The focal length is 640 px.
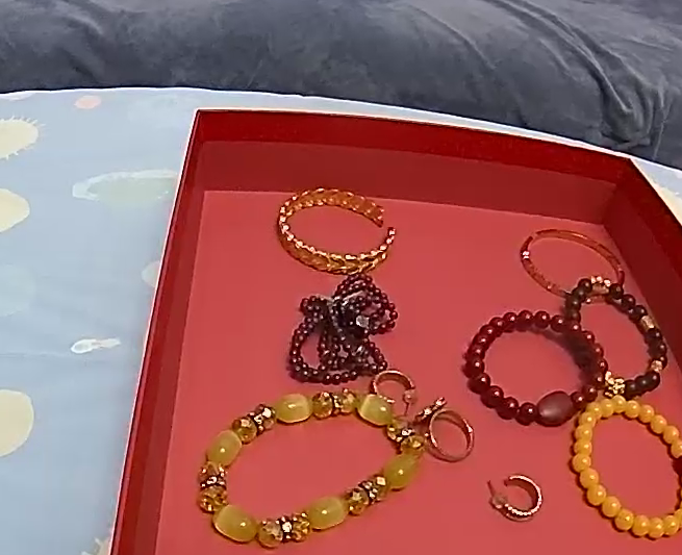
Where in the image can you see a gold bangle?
[335, 233]

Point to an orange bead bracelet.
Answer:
[634, 470]

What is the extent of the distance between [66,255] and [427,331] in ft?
0.566

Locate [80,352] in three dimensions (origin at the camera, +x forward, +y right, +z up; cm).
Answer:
(24.3, -10.5, -2.8)

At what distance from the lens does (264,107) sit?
43.4 cm

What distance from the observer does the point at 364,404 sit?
0.232 m

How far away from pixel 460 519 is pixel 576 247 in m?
0.194

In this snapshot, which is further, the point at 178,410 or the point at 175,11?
the point at 175,11

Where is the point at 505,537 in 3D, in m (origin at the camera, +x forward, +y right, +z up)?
(0.203, 0.060, -0.085)

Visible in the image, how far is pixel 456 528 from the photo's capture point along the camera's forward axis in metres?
0.203

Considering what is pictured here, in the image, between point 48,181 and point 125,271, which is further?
point 48,181

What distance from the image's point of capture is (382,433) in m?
0.230

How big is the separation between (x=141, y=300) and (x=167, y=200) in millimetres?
80

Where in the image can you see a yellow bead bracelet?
(312, 473)

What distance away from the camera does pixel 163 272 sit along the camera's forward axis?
21.2 centimetres

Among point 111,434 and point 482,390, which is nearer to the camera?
point 111,434

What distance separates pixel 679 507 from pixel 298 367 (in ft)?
0.539

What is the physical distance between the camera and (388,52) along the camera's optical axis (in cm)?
82.2

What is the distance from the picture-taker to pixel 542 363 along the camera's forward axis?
0.271 m

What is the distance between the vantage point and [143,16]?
802mm
